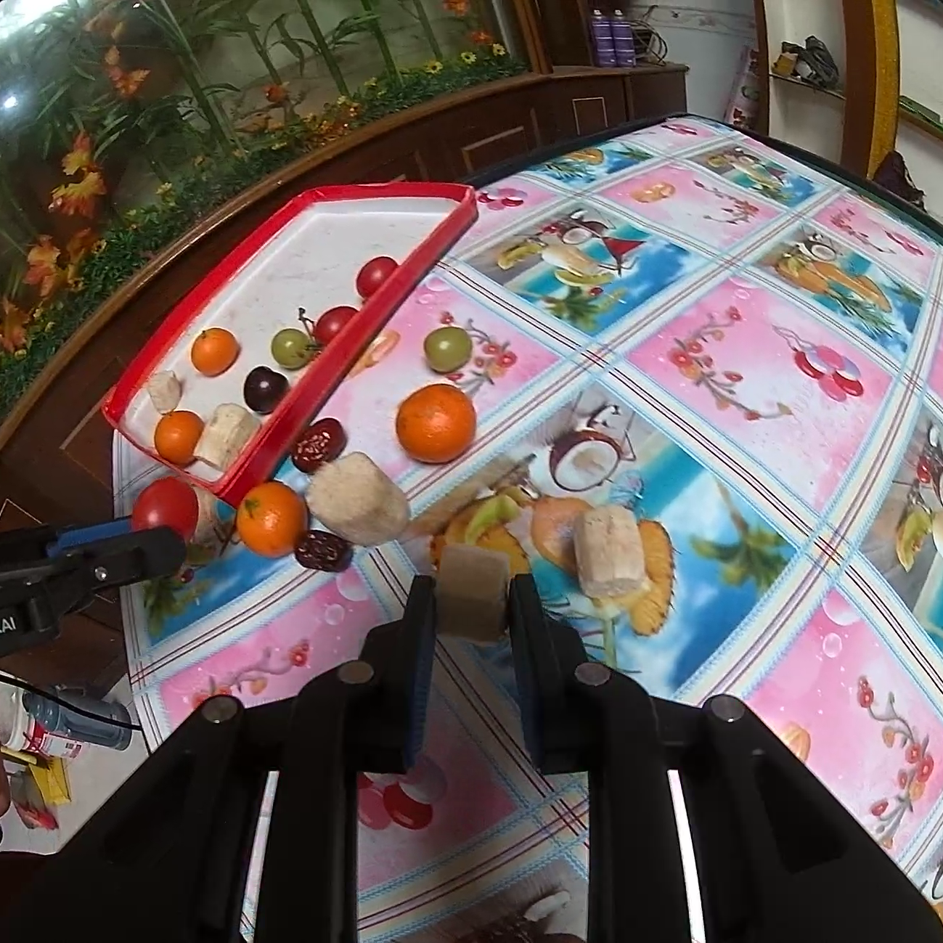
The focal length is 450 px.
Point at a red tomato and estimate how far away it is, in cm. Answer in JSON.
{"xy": [169, 501], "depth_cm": 14.8}
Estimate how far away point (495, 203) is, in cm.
32.8
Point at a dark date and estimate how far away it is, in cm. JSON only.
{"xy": [319, 548], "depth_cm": 17.9}
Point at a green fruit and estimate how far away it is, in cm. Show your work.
Pixel: (447, 348)
Endpoints: (425, 357), (472, 341)
Size in the image = sqrt((472 - 425)**2 + (357 - 341)**2) = 50 px
Real size ~ 2.6 cm
Depth = focal length * real size / size in the image = 450 * 2.6 / 50 = 23.4 cm
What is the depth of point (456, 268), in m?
0.29
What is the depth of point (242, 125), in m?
0.66
